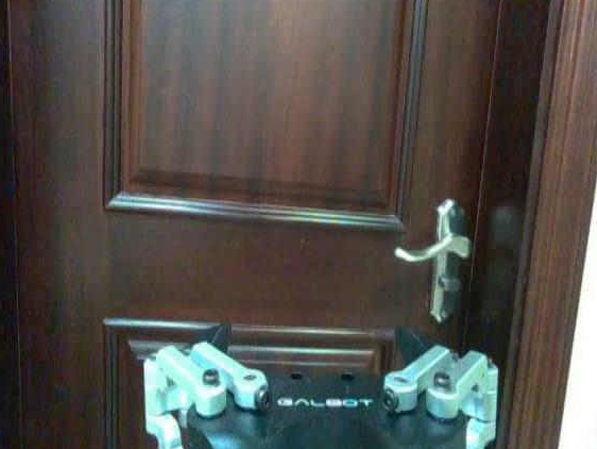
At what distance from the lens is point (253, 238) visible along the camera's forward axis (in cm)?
50.6

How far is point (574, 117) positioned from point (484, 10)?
0.576 feet

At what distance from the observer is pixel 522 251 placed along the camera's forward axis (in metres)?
0.46

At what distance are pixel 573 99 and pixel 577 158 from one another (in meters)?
0.06

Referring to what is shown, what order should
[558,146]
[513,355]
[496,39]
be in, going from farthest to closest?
[496,39]
[513,355]
[558,146]

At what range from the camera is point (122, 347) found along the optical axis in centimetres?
50.1

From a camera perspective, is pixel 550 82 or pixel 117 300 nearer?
pixel 550 82

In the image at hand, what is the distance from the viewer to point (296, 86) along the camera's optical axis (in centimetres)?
49.5

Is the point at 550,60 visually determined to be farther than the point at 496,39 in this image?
No

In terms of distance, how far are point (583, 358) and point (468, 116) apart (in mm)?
301

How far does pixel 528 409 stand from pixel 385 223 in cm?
26.2

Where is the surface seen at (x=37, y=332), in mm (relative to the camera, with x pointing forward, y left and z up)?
(485, 370, -115)

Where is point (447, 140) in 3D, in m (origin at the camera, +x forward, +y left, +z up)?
(0.525, -0.228, 0.096)

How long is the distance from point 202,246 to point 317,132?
20.8cm

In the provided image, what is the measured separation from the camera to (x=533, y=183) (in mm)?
446

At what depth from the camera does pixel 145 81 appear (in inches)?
18.56

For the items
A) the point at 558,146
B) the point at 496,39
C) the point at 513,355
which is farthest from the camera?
the point at 496,39

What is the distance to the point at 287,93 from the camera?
0.49 meters

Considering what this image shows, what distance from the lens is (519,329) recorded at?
1.498 feet

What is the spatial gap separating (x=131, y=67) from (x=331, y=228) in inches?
12.93

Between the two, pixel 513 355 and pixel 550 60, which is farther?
pixel 513 355

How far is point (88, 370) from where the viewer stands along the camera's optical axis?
49.9 centimetres

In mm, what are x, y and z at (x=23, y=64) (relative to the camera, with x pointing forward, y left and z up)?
(448, 363, 158)
